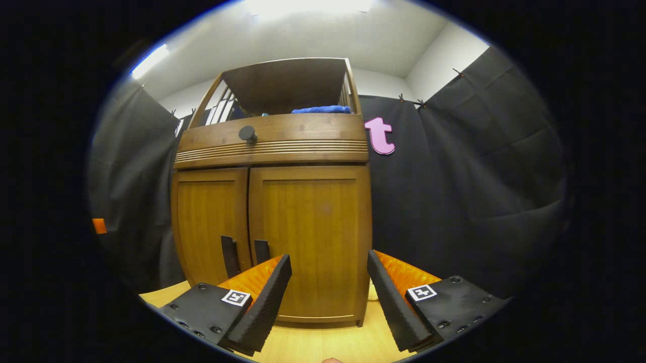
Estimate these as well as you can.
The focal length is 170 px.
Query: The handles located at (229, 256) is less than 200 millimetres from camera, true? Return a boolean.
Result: False
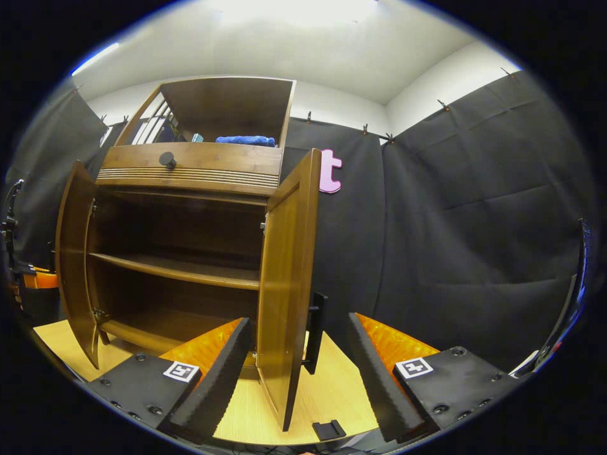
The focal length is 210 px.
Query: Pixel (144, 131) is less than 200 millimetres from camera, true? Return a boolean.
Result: False
